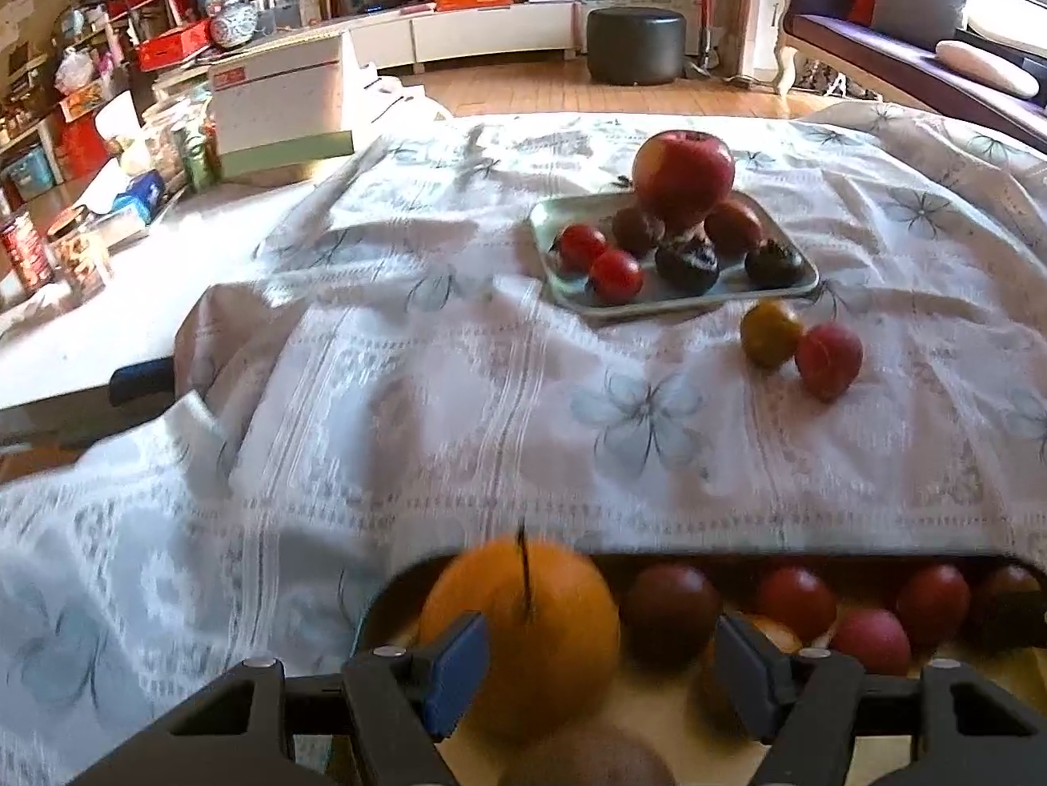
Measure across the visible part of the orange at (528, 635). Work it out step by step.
Real size ≈ 6.3 cm
Edges: (474, 548), (577, 715)
Apparent size = sqrt((577 - 474)^2 + (715 - 548)^2) = 196 px
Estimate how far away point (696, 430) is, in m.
0.30
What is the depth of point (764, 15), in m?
1.80
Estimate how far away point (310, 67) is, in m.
0.62
